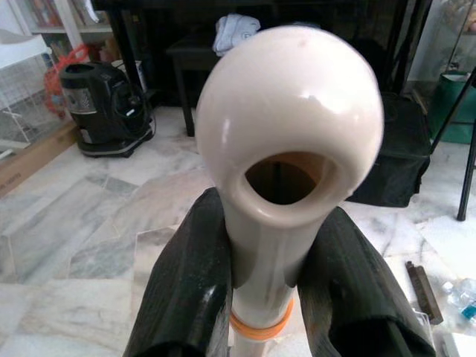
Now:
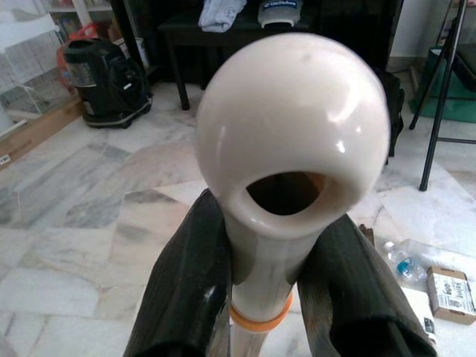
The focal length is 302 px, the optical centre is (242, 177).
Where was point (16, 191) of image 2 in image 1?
[6, 235]
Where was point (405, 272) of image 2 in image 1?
[473, 317]
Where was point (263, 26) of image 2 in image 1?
hidden
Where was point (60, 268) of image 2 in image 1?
[71, 332]
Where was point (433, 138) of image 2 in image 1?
[470, 165]
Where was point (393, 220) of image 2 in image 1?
[440, 255]
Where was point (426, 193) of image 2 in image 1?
[465, 223]
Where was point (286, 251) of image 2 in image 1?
on the gripper
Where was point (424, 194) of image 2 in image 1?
[463, 224]
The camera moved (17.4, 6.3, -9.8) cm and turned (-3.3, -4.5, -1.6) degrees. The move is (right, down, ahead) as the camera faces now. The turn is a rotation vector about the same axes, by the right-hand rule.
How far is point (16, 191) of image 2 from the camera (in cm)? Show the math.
Match in image 1: (6, 235)
Lens distortion: small
Without the rotation = (6, 235) rotated by (3.3, 4.5, 1.6) degrees = (43, 209)
Parallax in x = 43 - 16 = 27 px
Pixels from centre = 43 - 242 = -199 px
Depth = (focal length · move right - pixels from centre · move ahead) / parallax = (302 · 17.4 - (-199) · (-9.8)) / 27 = (5254.8 - 1950.2) / 27 = 3304.6 / 27 = 122.4 cm
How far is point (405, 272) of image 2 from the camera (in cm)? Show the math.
Match in image 1: (473, 317)
Lens distortion: small
Without the rotation = (473, 317) rotated by (3.3, 4.5, 1.6) degrees = (502, 312)
Parallax in x = 502 - 405 = 97 px
Pixels from centre = 502 - 242 = 260 px
Depth = (focal length · move right - pixels from centre · move ahead) / parallax = (302 · 17.4 - 260 · (-9.8)) / 97 = (5254.8 - (-2548)) / 97 = 7802.8 / 97 = 80.4 cm
